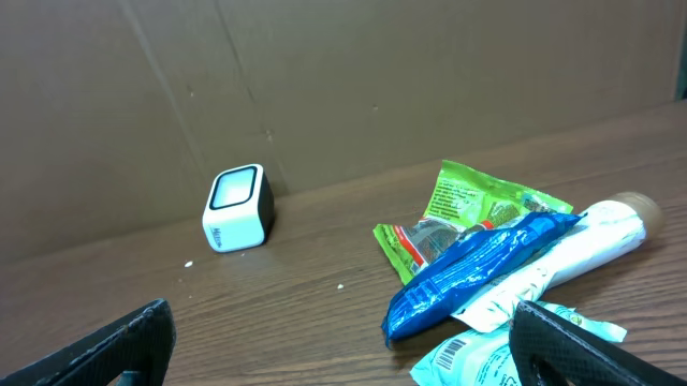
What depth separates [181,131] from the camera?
61.8 cm

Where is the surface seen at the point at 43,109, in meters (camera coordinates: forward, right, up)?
(0.616, -0.531, 0.145)

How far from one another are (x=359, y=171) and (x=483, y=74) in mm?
257

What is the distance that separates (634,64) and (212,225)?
0.69 metres

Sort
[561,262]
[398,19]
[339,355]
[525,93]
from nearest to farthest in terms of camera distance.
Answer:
[561,262] → [339,355] → [398,19] → [525,93]

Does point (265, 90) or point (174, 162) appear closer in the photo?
point (265, 90)

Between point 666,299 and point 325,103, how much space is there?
18.81 inches

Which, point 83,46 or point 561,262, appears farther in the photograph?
point 83,46

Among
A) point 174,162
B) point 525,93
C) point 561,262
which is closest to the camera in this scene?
point 561,262

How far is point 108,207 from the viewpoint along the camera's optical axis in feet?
2.30

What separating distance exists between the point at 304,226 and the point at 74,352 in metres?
0.47

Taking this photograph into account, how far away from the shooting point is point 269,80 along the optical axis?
0.57 metres

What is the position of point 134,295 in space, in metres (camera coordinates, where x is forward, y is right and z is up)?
(0.494, -0.294, -0.149)

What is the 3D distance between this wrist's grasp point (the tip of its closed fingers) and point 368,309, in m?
0.27

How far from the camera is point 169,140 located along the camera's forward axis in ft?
2.06

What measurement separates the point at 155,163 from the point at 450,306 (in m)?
0.59

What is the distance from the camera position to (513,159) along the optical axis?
541mm

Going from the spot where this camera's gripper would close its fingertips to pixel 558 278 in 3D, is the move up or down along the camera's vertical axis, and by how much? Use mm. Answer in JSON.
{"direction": "down", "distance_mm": 34}

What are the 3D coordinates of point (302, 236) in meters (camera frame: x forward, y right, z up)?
(0.509, -0.056, -0.066)

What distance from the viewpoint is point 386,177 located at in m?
0.60

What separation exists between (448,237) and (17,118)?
768 mm

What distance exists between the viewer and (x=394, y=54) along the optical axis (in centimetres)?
54.0

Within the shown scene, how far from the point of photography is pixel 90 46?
0.56 metres

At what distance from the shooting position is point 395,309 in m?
0.28

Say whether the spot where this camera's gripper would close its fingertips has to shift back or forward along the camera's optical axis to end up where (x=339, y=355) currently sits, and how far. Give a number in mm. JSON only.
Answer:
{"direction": "forward", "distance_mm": 212}

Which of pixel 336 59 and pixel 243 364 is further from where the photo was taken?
pixel 336 59

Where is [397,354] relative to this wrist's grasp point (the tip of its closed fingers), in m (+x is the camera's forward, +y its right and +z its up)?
(0.197, 0.048, -0.102)
